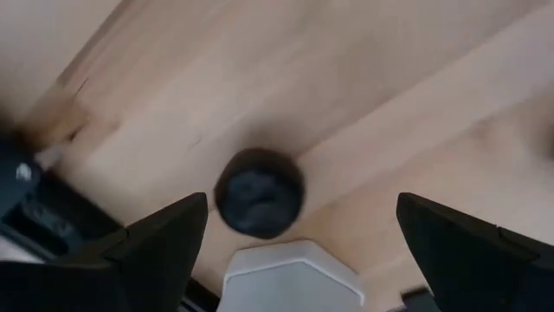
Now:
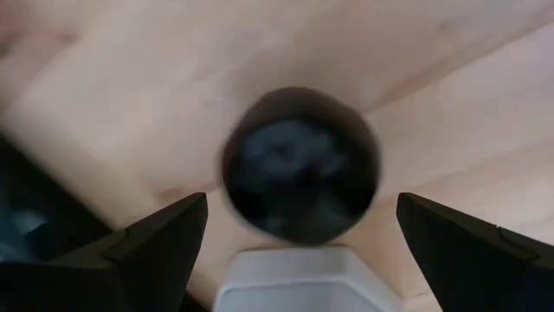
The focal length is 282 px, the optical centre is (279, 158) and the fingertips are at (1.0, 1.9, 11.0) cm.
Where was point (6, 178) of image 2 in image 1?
[75, 217]
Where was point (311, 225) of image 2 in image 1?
[273, 225]
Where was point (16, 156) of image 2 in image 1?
[79, 201]
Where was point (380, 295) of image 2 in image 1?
[334, 270]
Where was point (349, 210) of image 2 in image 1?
[293, 213]
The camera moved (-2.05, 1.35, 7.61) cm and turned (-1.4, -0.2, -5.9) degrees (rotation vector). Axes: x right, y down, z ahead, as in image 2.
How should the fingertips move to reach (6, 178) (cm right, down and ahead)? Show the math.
Match in image 1: (75, 217)
Lens distortion: small
Without the rotation = (75, 217) rotated by (1.4, 0.2, 5.9) degrees = (73, 189)
Shift in x = 73 - 6 = 67 px
Pixels from centre = 73 - 279 = -206 px
Depth = (focal length * move right - pixels from centre * move ahead) / shift = (282 * (-2.05) - (-206) * 7.61) / 67 = (-578.1 - (-1567.66)) / 67 = 989.56 / 67 = 14.8 cm
Right of the camera ~ -14.5 cm
Down from the camera ~ 1.0 cm
Offset = (right, down, depth) - fingertips = (-14.5, 1.0, 14.8) - (1.0, 1.9, 11.0) = (-15.5, -0.9, 3.8) cm
Between the fingers? no
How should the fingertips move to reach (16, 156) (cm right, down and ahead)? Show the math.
Match in image 1: (79, 201)
Lens distortion: small
Without the rotation = (79, 201) rotated by (1.4, 0.2, 5.9) degrees = (78, 173)
Shift in x = 78 - 16 = 62 px
Pixels from centre = 78 - 279 = -201 px
Depth = (focal length * move right - pixels from centre * move ahead) / shift = (282 * (-2.05) - (-201) * 7.61) / 62 = (-578.1 - (-1529.61)) / 62 = 951.51 / 62 = 15.3 cm
Right of the camera ~ -14.5 cm
Down from the camera ~ -0.1 cm
Offset = (right, down, depth) - fingertips = (-14.5, -0.1, 15.3) - (1.0, 1.9, 11.0) = (-15.5, -2.0, 4.3) cm
Between the fingers? no
